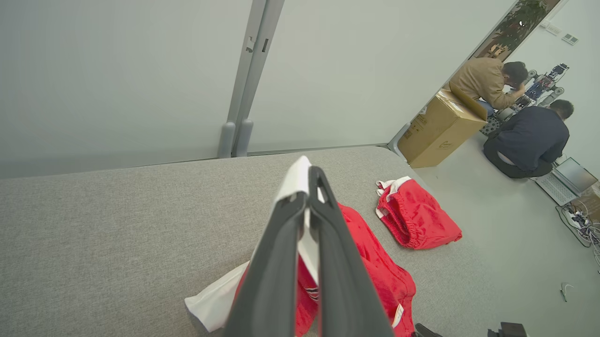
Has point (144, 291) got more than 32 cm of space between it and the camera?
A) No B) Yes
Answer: A
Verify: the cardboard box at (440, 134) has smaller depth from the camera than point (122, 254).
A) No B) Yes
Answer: A
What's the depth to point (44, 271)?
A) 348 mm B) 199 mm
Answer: B
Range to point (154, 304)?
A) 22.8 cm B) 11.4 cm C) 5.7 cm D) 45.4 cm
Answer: A
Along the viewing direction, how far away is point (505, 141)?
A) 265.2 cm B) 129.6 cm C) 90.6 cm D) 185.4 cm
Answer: D
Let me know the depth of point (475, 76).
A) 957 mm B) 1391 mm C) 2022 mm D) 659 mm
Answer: C
